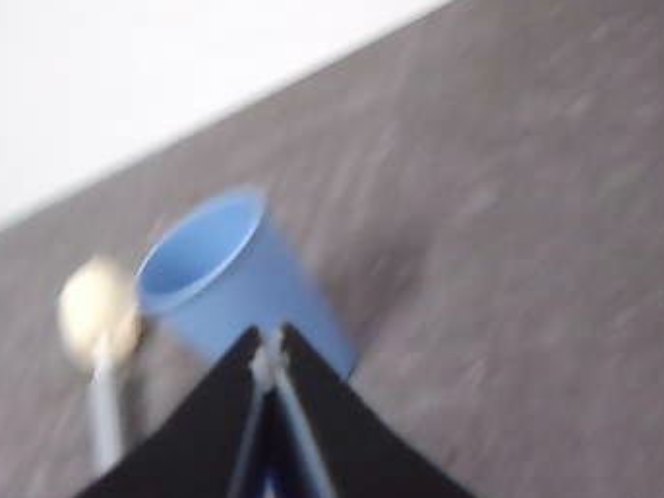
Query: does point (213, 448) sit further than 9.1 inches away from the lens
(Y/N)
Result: N
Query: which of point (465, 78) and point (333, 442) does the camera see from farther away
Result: point (465, 78)
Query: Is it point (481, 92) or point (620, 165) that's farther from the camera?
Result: point (481, 92)
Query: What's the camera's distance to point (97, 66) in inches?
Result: around 36.2 inches
